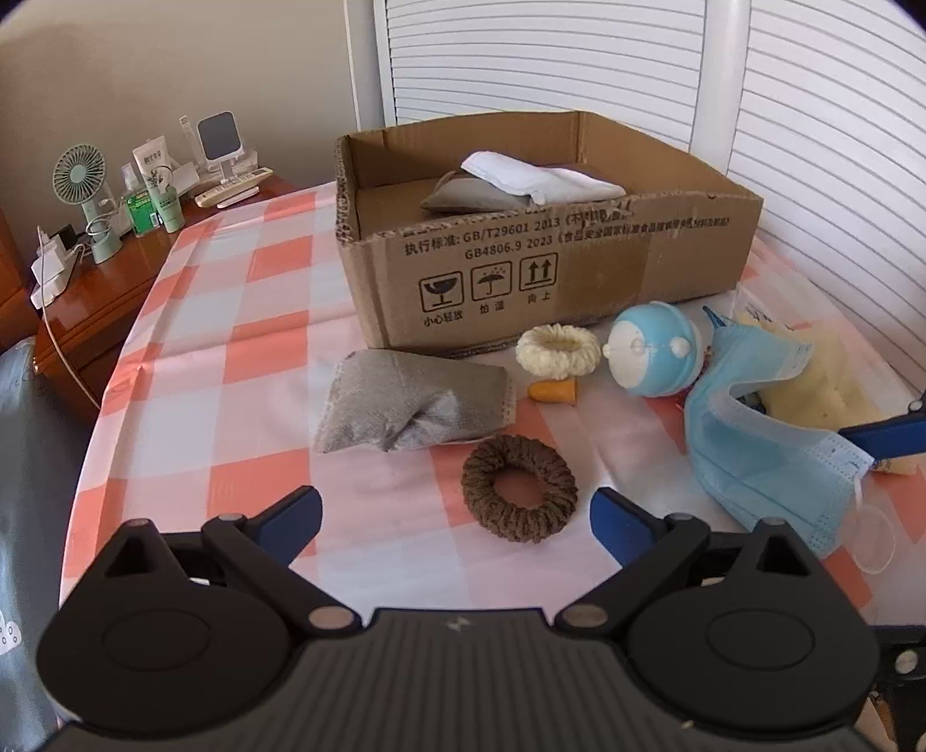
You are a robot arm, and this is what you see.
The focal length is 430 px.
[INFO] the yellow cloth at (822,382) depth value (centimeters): 15.2
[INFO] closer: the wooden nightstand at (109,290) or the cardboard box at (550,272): cardboard box
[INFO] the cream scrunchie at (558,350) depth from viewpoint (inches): 7.6
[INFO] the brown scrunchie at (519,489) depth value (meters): 0.167
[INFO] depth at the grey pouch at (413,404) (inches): 6.9
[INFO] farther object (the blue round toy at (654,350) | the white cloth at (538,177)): white cloth
